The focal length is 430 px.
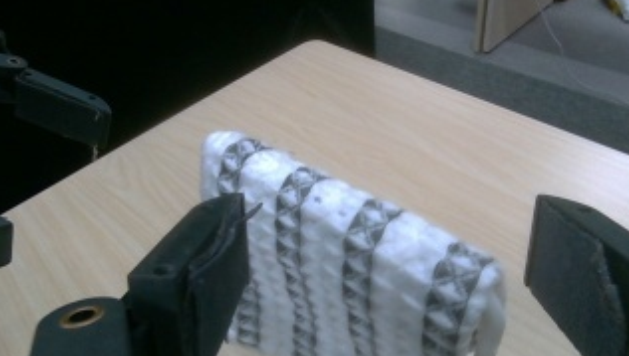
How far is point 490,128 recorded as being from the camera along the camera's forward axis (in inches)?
18.54

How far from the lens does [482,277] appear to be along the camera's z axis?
127 mm

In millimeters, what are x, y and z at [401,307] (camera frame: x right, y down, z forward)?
(30, 45, 146)

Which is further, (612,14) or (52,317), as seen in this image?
(612,14)

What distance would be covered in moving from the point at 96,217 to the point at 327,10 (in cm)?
129.6

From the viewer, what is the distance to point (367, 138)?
0.492 meters

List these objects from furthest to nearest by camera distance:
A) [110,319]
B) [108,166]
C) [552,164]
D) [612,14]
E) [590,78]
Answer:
[612,14]
[590,78]
[108,166]
[552,164]
[110,319]

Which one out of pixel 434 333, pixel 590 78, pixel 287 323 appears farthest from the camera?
pixel 590 78

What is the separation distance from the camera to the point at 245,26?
140.4 cm

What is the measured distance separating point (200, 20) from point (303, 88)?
2.690 feet

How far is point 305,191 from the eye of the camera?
6.61 inches

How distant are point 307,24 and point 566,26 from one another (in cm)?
112.5

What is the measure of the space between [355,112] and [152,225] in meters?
0.263

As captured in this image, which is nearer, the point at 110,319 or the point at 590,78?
the point at 110,319

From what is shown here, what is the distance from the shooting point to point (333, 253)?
6.36 inches

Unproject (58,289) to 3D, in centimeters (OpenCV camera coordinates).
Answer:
(-23.4, 10.3, 41.2)

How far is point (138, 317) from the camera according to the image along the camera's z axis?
0.068m

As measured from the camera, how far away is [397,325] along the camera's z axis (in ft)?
0.506

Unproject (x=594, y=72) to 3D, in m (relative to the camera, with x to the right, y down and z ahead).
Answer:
(1.035, -0.391, 1.528)

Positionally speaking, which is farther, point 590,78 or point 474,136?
point 590,78

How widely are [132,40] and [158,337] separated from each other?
120.8cm

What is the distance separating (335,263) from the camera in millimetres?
164

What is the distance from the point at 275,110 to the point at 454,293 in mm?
460
